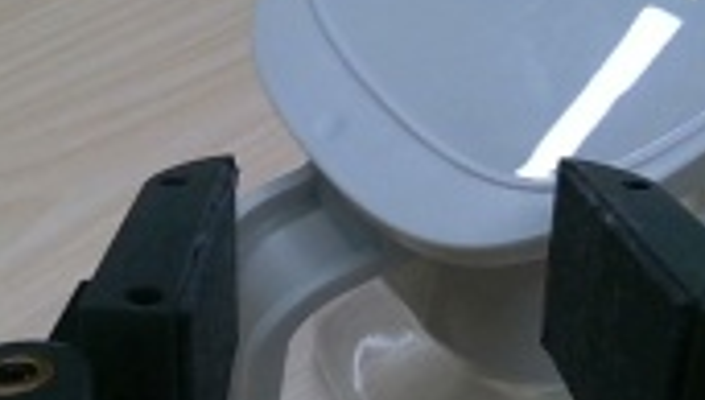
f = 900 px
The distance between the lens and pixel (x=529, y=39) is 0.134 metres.
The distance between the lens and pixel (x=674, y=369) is 0.077 metres.
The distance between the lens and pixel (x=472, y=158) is 0.120 metres.
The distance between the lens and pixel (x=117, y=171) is 0.269 metres.
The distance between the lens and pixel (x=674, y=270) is 0.081 metres.
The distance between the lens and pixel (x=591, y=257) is 0.094 metres.
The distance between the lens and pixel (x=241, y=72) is 0.301 metres.
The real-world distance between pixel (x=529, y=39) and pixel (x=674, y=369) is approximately 0.069 metres.
